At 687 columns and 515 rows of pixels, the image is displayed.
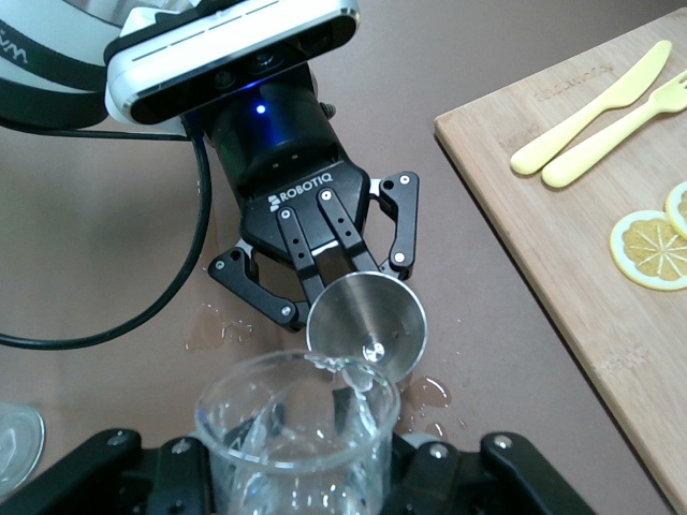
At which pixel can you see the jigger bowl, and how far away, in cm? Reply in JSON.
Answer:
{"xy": [367, 322], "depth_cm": 18.3}

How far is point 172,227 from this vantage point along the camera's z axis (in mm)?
402

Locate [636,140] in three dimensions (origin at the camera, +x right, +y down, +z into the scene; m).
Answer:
(0.223, -0.092, 0.316)

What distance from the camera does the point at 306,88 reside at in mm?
244

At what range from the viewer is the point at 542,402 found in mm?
277

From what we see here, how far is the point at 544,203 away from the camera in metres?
0.312

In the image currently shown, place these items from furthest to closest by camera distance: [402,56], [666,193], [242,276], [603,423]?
[402,56], [666,193], [603,423], [242,276]

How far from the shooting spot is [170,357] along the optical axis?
1.145 ft

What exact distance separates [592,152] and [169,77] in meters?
0.296

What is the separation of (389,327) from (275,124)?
0.124 metres

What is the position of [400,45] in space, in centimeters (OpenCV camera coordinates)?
(5.7, -22.3, 43.1)

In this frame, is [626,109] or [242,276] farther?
[626,109]

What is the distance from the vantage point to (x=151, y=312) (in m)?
0.254

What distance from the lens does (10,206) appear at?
463 mm

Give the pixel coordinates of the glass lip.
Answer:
[349, 370]

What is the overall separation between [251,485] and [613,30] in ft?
1.553

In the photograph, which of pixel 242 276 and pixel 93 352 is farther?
pixel 93 352

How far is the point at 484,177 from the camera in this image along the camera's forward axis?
0.331 meters

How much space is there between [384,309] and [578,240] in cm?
19.5
